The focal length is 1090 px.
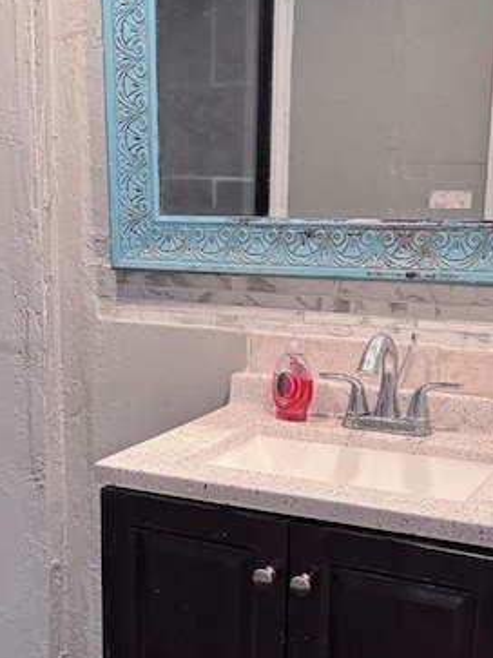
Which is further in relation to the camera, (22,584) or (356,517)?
(22,584)

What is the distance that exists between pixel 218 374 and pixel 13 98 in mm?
628

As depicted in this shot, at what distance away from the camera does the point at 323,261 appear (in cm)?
188

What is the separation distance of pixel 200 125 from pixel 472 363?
2.05 feet

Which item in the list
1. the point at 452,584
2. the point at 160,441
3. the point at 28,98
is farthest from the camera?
the point at 28,98

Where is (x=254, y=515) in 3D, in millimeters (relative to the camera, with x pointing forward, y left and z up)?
(1495, -12, -259)

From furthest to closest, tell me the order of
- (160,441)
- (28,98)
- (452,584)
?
(28,98) → (160,441) → (452,584)

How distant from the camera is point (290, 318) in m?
1.94

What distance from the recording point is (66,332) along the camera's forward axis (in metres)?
2.13

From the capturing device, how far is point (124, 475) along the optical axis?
5.15 ft

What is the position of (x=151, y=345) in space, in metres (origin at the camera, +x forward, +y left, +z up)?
(2.05, 0.18, -0.03)

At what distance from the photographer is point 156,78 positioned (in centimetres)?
196

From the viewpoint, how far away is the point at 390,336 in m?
1.83

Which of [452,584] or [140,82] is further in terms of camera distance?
[140,82]

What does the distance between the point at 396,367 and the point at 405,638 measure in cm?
51

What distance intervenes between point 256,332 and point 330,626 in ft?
2.11

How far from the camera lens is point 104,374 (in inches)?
82.7

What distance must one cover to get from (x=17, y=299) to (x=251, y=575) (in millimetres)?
853

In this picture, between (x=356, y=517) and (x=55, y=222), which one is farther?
(x=55, y=222)

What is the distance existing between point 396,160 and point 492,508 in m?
0.65

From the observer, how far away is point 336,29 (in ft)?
6.10

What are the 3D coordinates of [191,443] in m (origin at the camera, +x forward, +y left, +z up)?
(1.73, 0.09, -0.18)

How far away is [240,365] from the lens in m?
1.98
